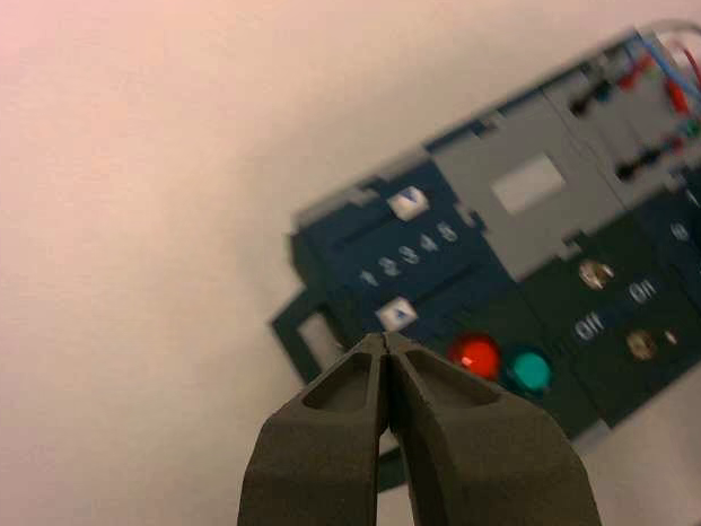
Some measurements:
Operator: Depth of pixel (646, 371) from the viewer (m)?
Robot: Somewhere near 0.309m.
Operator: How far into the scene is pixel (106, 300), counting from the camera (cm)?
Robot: It's 37.1cm away.
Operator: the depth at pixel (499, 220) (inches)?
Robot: 12.7in.
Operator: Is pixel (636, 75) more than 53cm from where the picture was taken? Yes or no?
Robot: No.
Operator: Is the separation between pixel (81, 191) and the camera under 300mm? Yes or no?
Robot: No.
